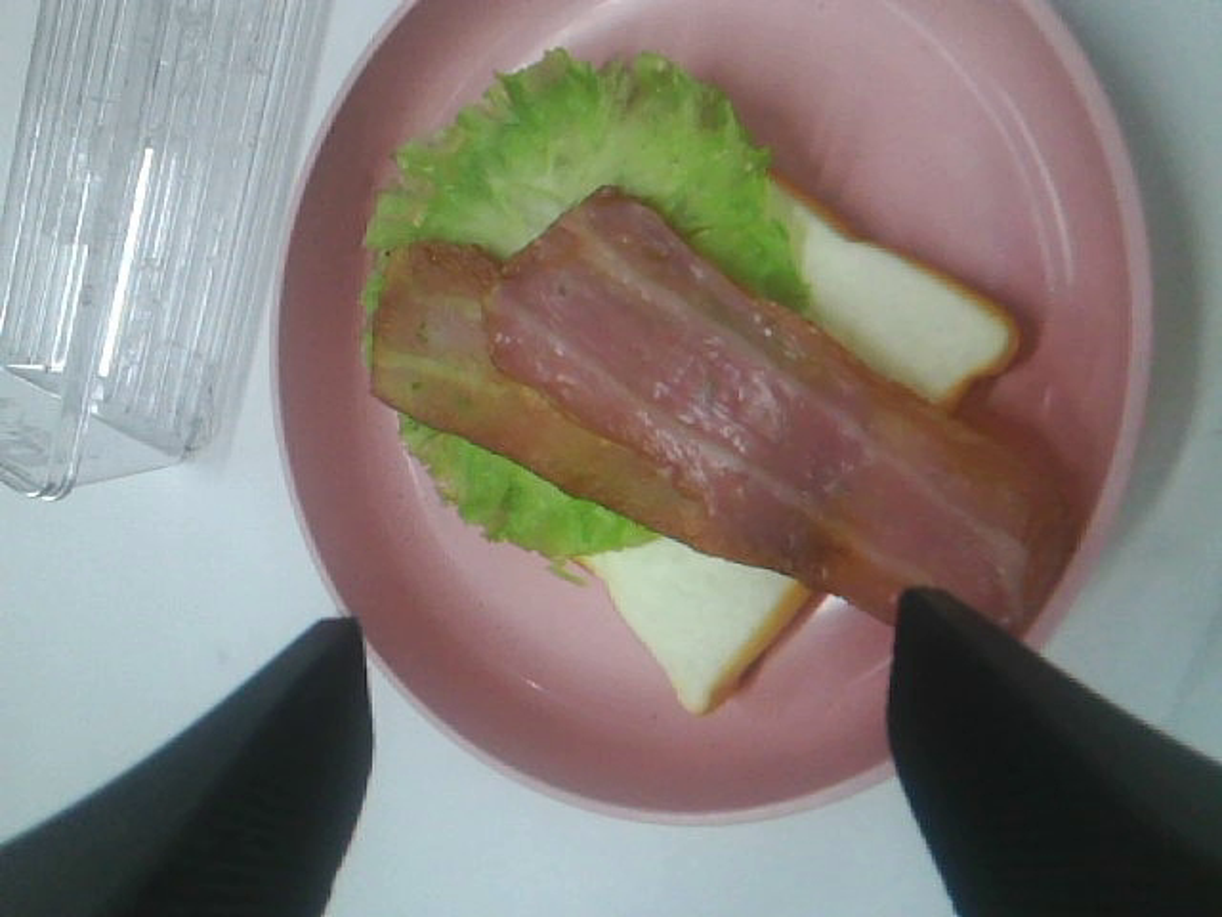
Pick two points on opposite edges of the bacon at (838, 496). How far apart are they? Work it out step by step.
True size ≈ 13.2 cm
Edge pixels: (503, 275), (1028, 622)
Size in the image = sqrt((1028 - 503)^2 + (622 - 275)^2) = 629 px
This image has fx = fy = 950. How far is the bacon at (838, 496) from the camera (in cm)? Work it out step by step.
Depth = focal length * true size / size in the image = 950 * 13.2 / 629 = 19.9 cm
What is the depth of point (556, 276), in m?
0.214
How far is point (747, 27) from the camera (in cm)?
21.9
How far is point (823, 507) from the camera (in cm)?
19.1
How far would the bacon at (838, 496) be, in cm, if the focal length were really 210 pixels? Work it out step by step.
Depth = focal length * true size / size in the image = 210 * 13.2 / 629 = 4.4 cm
